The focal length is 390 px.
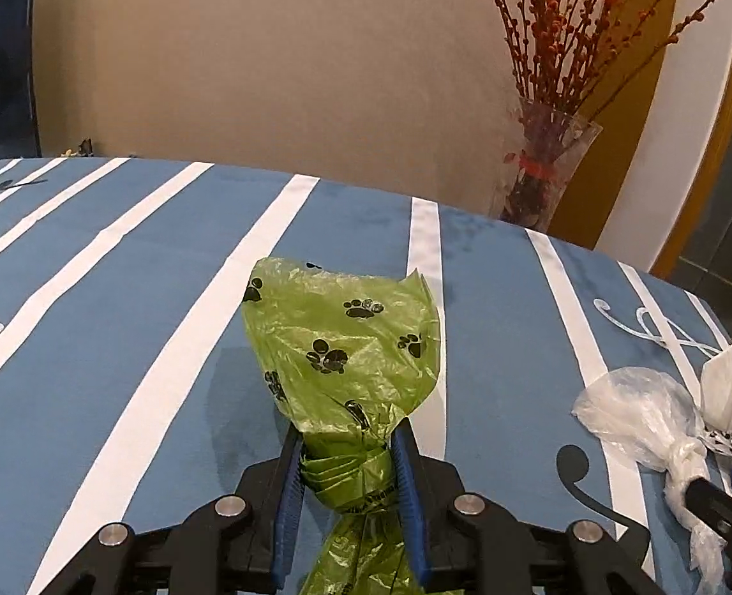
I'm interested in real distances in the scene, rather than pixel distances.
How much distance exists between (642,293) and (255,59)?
79.6cm

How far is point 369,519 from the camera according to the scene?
110 millimetres

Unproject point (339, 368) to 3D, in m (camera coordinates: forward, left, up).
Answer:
(0.127, 0.009, -0.023)

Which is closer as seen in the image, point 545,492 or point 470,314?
point 545,492

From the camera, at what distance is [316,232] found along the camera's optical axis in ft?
1.059

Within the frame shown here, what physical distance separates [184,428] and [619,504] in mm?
233

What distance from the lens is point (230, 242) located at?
29.2 centimetres

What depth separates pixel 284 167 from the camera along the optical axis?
2.748ft

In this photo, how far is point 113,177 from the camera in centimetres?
37.7

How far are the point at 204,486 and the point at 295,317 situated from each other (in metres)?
0.083

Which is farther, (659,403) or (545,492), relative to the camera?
(659,403)

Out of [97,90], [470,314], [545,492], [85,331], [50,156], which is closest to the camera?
[545,492]

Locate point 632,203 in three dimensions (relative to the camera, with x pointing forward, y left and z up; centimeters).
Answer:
(74.2, -61.3, 22.9)

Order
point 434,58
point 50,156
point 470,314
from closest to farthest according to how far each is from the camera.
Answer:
point 470,314 → point 434,58 → point 50,156

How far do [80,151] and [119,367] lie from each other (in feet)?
3.250

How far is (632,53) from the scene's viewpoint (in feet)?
1.757

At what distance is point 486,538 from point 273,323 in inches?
4.08

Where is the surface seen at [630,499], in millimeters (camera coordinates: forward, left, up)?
(164, -153, -110)

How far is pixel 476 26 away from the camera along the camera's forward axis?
60.1cm

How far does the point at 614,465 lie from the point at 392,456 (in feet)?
0.547

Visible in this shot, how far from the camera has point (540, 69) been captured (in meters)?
0.371

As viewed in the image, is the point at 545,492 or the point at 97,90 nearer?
the point at 545,492

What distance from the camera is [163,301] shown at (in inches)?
8.97
